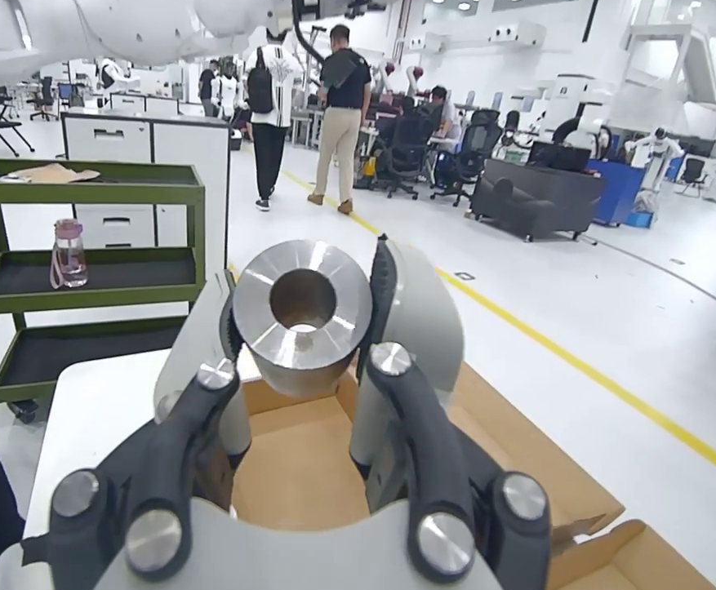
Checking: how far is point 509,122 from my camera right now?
around 3.430 m

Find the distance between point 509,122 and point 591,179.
around 0.900 m

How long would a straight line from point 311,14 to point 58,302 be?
around 1.024 m

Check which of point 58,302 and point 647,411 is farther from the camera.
point 647,411

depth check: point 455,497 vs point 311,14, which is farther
point 311,14

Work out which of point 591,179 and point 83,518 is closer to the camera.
point 83,518

